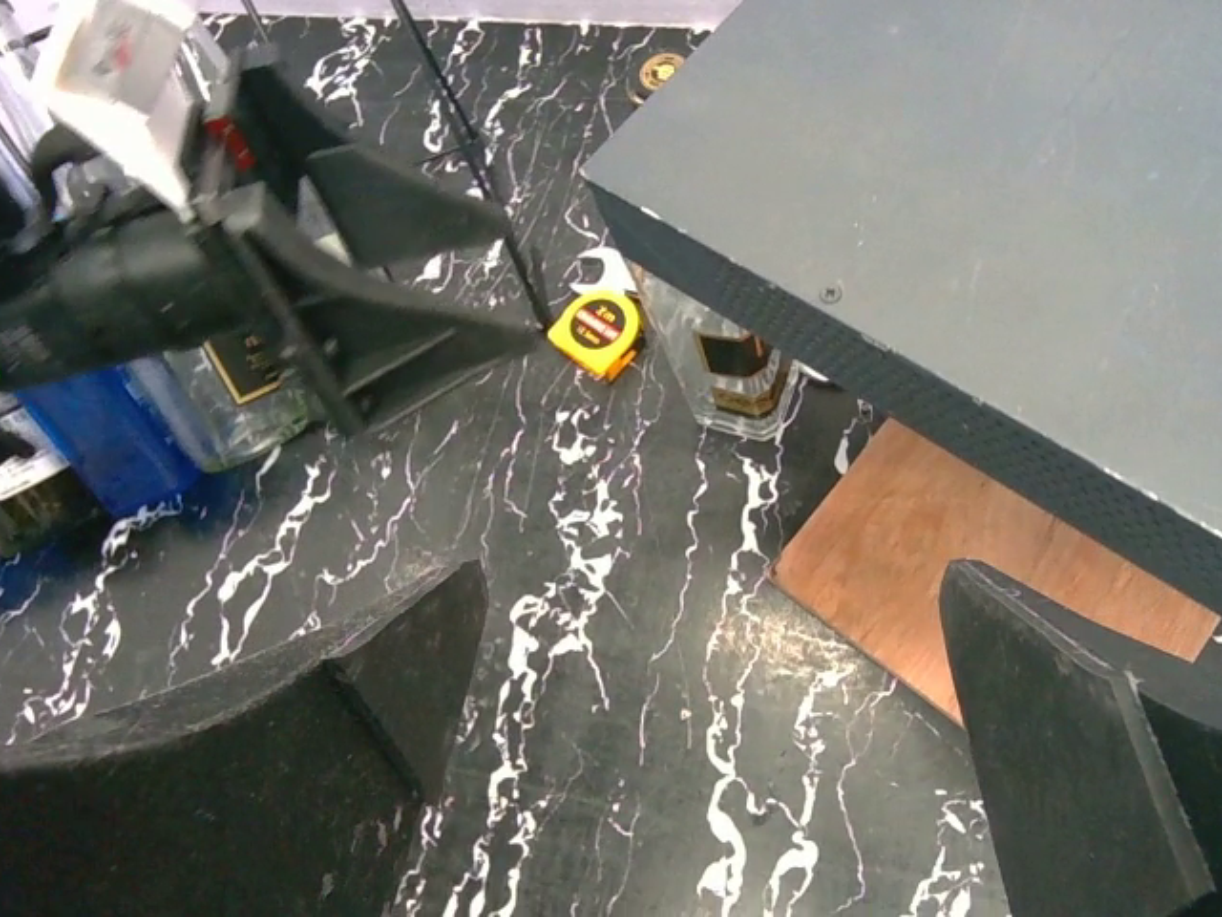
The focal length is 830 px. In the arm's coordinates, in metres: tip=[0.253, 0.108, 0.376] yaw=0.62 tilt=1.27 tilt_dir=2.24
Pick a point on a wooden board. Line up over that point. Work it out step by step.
Wooden board: at (913, 514)
Spot straight below the gripper: (811, 732)
Offset right in the image ≈ 0.069 m
Offset up in the image ≈ 0.124 m
Image right, in the arm's axes = (cos(yaw), sin(yaw)) = (cos(0.62), sin(0.62)) = (0.814, 0.581)
Image up, in the arm's axes = (-sin(yaw), cos(yaw)) = (-0.581, 0.814)
Move = offset right * image right + offset up * image up = 0.069 * (0.814, 0.581) + 0.124 * (-0.581, 0.814) = (-0.016, 0.141) m
Target = tip + move = (0.253, 0.108) + (-0.016, 0.141) = (0.237, 0.249) m
Length of the move = sqrt((-0.016)^2 + 0.141^2) = 0.142 m
Lined up to begin with (within 0.02 m)? 0.142 >= 0.02, so no
